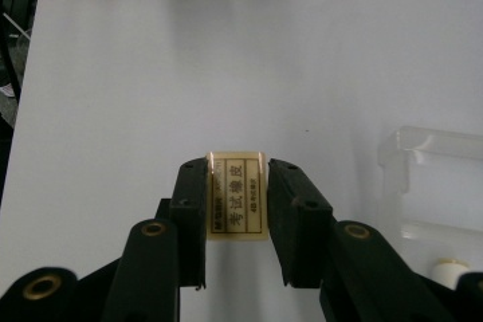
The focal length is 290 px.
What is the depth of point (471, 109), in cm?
15.1
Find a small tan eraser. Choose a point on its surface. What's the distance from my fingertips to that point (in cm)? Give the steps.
Where the fingertips would meet: pixel (232, 177), depth ≈ 11.2 cm
Small tan eraser: pixel (238, 223), depth ≈ 8.7 cm
Ahead = object depth - fingertip depth = 8.7 - 11.2 = -2.5 cm
Right of the fingertips ≈ 0.0 cm
Down from the fingertips ≈ 1.2 cm
Straight-line distance = √(ahead² + right² + down²) = √((-2.5)² + 0.0² + 1.2²) = 2.8 cm
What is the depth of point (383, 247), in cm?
6.1
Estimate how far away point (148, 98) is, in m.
0.165
